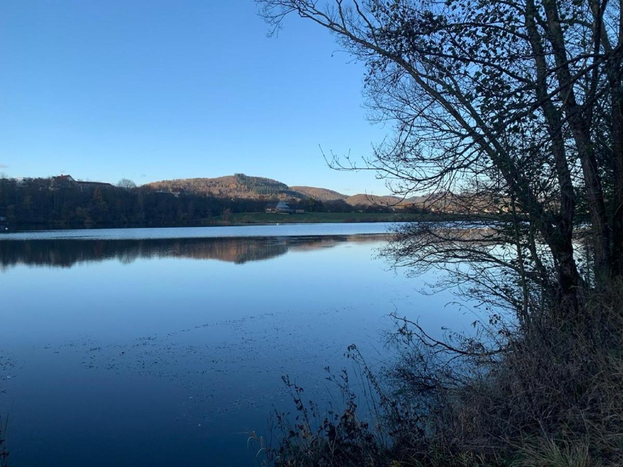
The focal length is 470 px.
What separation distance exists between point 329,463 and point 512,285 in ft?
15.3

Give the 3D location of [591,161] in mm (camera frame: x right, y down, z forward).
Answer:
(3664, -942, 6145)

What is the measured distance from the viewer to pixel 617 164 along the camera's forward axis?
637 centimetres

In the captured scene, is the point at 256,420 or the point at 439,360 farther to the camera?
the point at 439,360

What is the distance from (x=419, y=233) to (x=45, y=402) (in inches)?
243

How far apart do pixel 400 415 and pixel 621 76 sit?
4.30 metres

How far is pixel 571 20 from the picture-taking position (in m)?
4.67

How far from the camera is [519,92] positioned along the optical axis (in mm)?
4738

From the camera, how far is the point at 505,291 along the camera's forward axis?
714 cm

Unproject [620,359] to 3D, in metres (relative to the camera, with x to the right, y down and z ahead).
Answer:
(2.64, 1.08, 4.00)

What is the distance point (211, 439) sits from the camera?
5.64 m

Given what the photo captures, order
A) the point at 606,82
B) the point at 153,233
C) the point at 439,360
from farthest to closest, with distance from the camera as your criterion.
the point at 153,233, the point at 439,360, the point at 606,82

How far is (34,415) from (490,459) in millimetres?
5721

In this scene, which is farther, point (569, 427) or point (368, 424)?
point (368, 424)

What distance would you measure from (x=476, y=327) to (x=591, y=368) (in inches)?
212

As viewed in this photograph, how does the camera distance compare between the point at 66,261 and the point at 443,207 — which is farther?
the point at 66,261

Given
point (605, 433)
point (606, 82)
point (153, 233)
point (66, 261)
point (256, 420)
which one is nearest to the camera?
point (605, 433)

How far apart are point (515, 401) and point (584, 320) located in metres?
1.50

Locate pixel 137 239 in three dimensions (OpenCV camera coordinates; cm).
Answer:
(-1507, 52, 4069)

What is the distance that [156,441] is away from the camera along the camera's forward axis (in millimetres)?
5641

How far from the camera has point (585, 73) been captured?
4602mm

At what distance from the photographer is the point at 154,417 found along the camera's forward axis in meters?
6.18

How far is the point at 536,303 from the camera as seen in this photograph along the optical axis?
6.61 m
